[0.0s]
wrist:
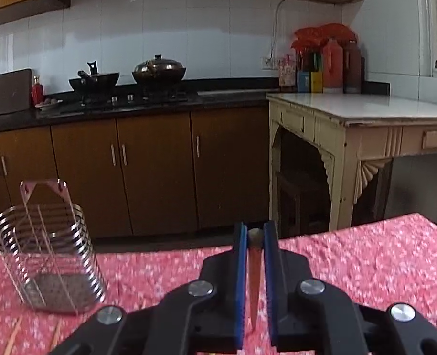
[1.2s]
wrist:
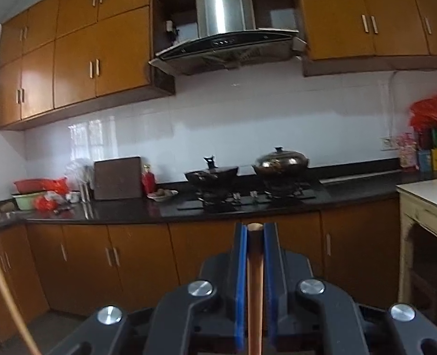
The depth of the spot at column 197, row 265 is 57 inches.
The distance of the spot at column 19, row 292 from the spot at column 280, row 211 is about 69 inches.
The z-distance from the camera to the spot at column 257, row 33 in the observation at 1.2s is 54 inches.
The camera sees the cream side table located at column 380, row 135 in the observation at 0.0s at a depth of 28 inches.
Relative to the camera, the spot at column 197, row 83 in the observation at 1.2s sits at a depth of 76 inches.
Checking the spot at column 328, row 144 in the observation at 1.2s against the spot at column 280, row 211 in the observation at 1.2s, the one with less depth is the spot at column 280, row 211 in the observation at 1.2s.
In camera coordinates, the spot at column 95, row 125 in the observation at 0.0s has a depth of 53 inches.
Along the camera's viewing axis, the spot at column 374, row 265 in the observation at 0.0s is 16 inches out.
